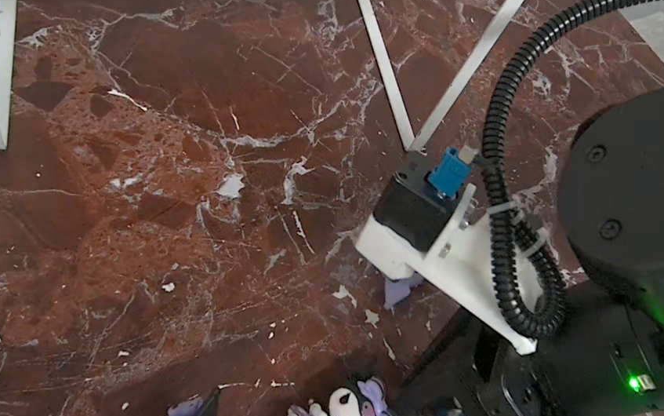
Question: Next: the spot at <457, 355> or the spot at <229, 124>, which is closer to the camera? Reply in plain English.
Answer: It's the spot at <457, 355>.

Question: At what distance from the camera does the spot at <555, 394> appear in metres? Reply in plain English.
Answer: Depth: 0.224 m.

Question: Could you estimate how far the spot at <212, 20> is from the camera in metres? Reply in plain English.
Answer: It's about 0.429 m away.

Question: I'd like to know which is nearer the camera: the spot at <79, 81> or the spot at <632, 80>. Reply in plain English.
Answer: The spot at <79, 81> is nearer.

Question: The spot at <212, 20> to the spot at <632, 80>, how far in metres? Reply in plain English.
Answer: Estimated: 0.462 m.

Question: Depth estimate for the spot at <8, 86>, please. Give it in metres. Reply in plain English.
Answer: That's 0.346 m.

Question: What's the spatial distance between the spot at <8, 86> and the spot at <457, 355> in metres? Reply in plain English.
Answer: Best guess: 0.314 m.

